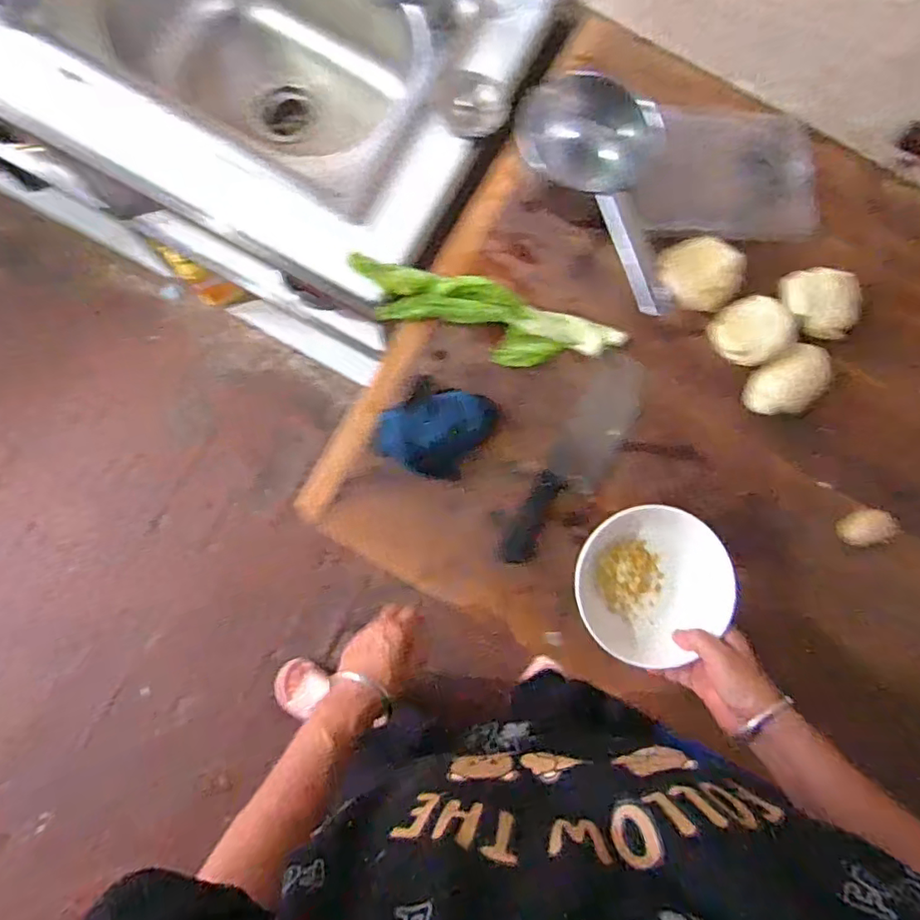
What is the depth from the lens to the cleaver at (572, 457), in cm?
64.6
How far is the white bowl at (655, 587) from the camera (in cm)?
54.2
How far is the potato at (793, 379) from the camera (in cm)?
65.5
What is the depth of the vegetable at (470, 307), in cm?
65.6
